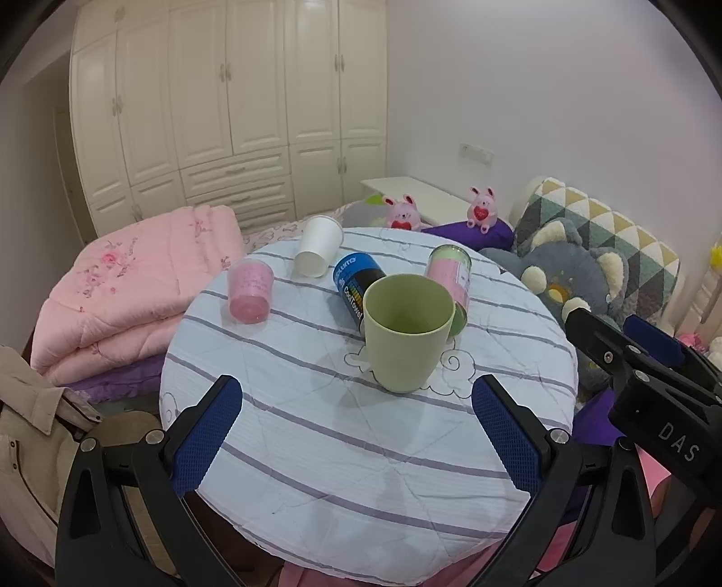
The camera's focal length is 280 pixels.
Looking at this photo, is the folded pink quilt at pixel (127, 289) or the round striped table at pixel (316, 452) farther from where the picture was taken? the folded pink quilt
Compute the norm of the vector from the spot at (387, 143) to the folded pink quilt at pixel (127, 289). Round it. 2.01 m
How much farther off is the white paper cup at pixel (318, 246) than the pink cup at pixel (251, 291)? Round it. 0.08 m
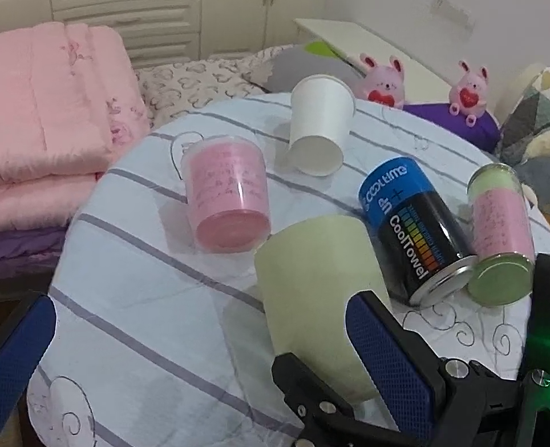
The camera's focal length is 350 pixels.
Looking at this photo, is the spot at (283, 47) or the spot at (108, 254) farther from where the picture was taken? the spot at (283, 47)
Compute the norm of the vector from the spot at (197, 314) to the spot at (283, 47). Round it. 1.56 m
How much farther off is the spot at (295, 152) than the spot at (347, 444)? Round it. 0.21 m
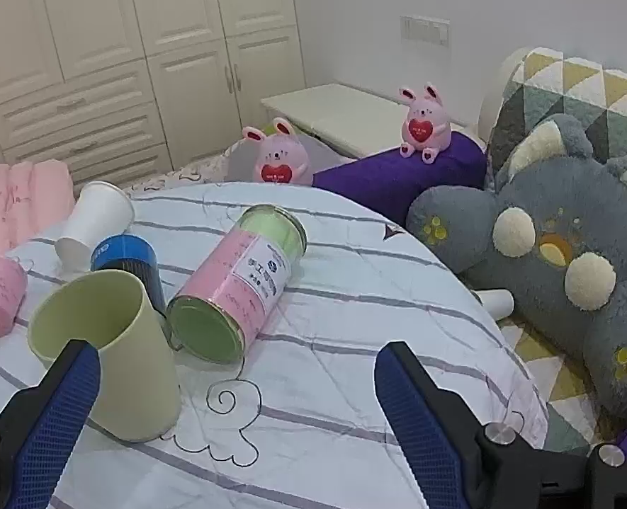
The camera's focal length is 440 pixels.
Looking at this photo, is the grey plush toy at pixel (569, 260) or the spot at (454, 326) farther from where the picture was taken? the grey plush toy at pixel (569, 260)
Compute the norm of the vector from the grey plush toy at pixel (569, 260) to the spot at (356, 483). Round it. 0.59 m
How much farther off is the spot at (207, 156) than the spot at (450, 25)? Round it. 0.94 m
